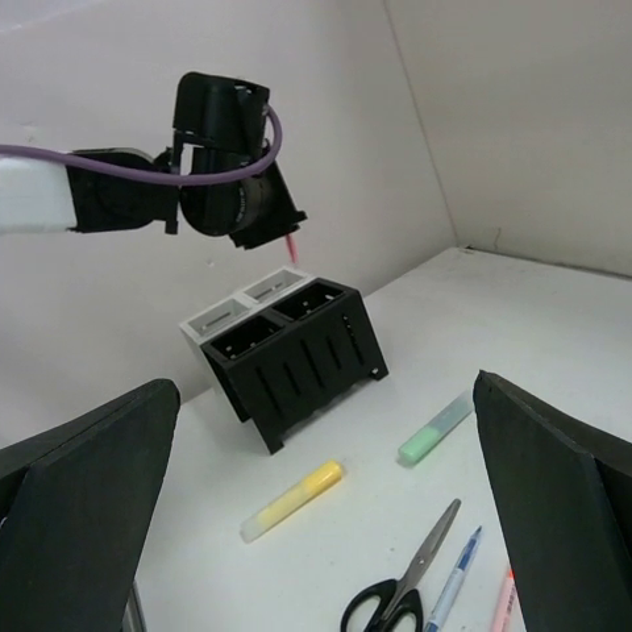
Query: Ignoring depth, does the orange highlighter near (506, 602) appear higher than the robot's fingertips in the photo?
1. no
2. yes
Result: 1. no
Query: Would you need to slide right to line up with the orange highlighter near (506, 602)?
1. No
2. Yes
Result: 2. Yes
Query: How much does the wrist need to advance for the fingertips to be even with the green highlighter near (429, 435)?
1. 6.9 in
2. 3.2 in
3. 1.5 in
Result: 1. 6.9 in
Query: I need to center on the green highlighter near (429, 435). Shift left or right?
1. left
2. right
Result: 2. right
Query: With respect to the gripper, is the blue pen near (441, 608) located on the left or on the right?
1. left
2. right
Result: 2. right
